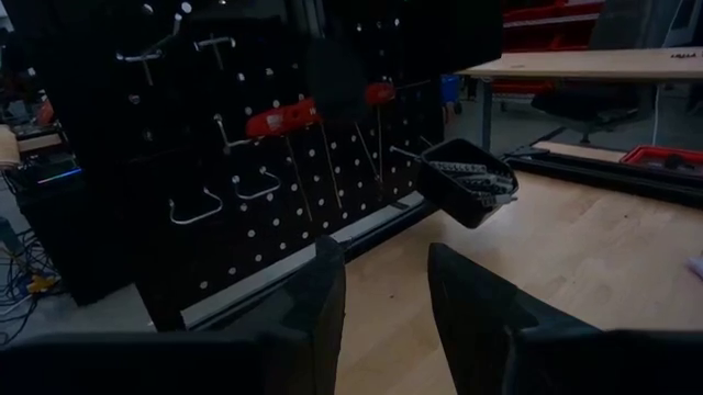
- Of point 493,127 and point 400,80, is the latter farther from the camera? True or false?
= False
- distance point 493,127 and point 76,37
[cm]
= 342.8
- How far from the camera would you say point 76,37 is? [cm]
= 26.5
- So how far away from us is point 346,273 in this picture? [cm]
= 45.6
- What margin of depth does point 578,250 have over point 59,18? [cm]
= 18.5
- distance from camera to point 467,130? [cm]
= 332.7
